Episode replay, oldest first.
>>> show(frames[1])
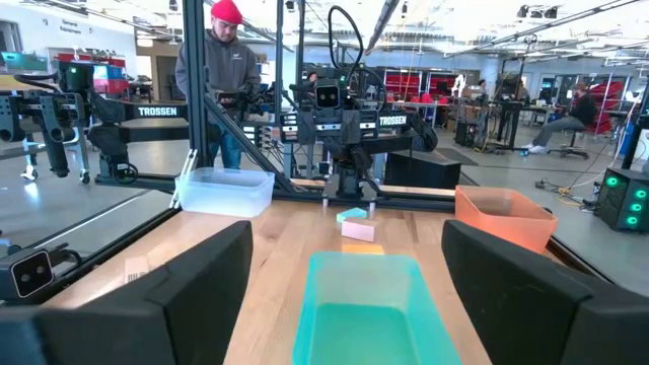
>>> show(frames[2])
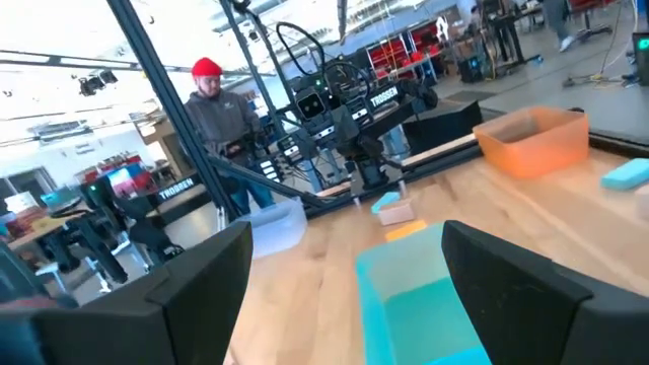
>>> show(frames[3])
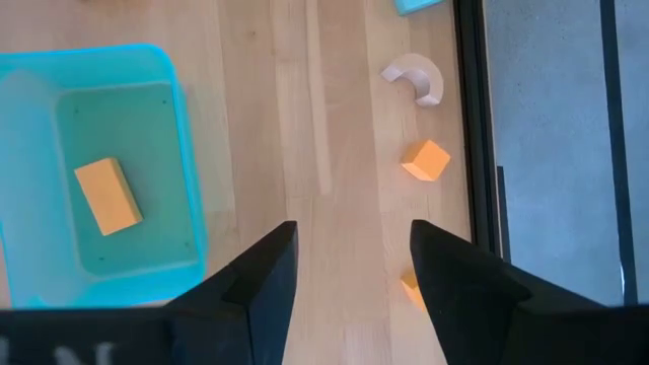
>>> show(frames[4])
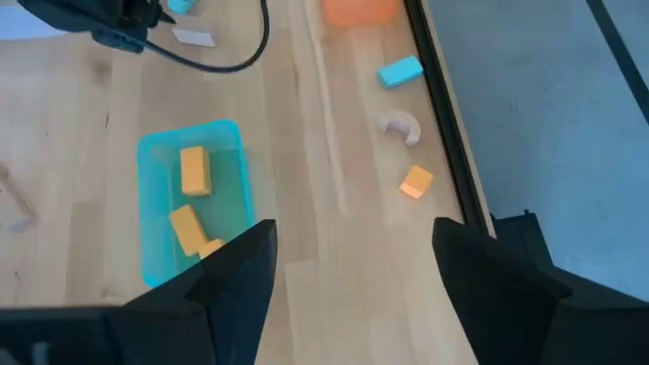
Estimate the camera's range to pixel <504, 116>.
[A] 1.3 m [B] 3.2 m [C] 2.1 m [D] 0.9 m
A
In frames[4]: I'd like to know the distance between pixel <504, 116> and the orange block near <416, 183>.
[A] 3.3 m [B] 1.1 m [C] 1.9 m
B
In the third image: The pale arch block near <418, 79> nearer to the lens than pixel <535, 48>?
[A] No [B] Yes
B
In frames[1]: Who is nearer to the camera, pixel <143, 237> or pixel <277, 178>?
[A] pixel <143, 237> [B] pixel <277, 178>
A
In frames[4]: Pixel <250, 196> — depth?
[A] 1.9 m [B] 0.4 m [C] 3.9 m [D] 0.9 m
B
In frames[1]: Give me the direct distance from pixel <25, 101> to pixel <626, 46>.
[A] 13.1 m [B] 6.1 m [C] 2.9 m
B
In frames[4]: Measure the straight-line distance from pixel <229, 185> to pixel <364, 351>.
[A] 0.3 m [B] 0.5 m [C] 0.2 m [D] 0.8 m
A
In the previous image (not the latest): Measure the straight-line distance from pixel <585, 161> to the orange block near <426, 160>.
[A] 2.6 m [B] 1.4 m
B
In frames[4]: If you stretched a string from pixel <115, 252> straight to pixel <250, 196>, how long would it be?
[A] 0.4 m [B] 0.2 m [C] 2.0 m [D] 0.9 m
B
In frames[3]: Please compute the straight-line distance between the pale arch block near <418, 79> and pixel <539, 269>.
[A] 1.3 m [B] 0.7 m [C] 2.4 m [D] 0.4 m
A
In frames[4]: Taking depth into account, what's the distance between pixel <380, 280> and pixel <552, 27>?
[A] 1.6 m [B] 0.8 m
A
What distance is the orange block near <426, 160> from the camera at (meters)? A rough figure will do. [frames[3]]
0.3 m
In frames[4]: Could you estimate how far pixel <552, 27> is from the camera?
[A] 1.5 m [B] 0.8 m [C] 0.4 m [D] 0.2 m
A
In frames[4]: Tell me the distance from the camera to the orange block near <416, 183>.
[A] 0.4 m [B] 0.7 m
A
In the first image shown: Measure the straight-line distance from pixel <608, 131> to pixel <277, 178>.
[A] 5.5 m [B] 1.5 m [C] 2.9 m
A
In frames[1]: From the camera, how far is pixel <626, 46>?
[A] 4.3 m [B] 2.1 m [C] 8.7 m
A
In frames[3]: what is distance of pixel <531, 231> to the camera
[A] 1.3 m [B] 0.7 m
A
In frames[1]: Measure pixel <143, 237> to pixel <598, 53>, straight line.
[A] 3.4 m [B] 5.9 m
B
